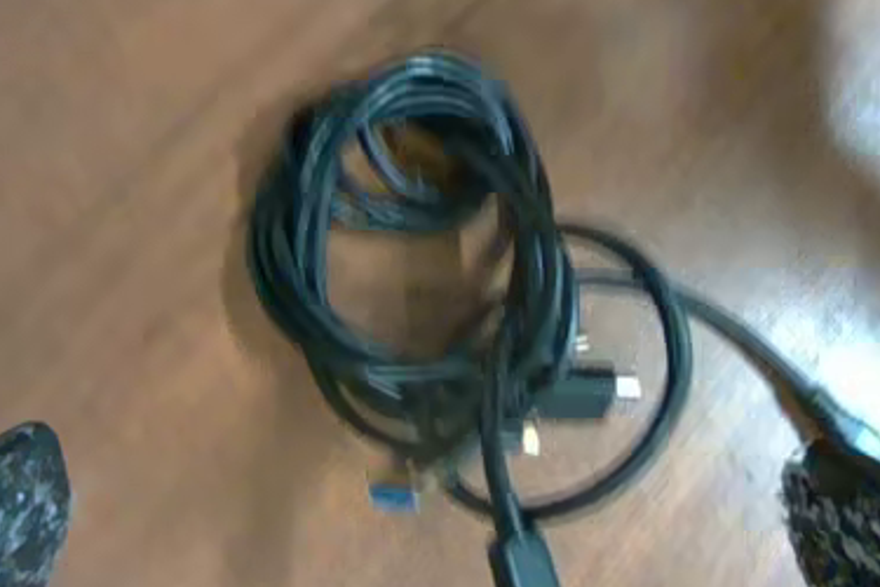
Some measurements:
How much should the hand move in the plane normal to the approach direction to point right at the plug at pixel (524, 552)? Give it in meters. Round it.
Right 0.02m / down 0.08m.

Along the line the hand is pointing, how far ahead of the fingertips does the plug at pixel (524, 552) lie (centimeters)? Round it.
~5cm.

